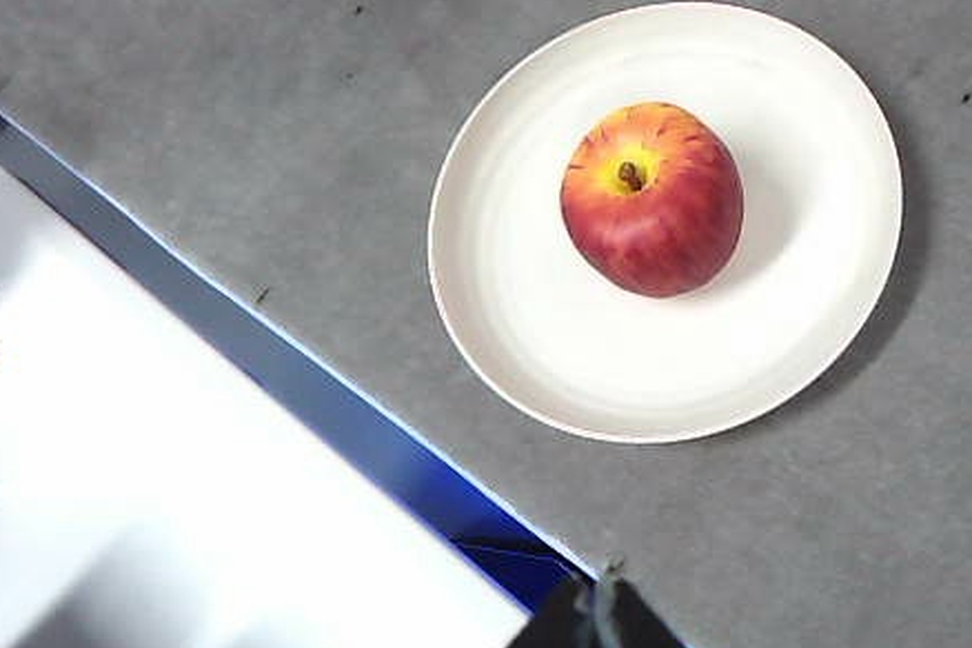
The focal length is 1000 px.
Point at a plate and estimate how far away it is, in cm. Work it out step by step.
Location: (604, 362)
Endpoints: (429, 221), (899, 221)
Apparent size = 899 - 429 = 470 px
Real size ≈ 19.8 cm
Depth = focal length * real size / apparent size = 1000 * 19.8 / 470 = 42.1 cm
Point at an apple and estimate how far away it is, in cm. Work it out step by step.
Location: (649, 196)
Endpoints: (589, 135), (720, 267)
Apparent size = sqrt((720 - 589)^2 + (267 - 135)^2) = 186 px
Real size ≈ 7.2 cm
Depth = focal length * real size / apparent size = 1000 * 7.2 / 186 = 38.7 cm
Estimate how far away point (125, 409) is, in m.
0.47
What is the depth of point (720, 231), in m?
0.38
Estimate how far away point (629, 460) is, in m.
0.41
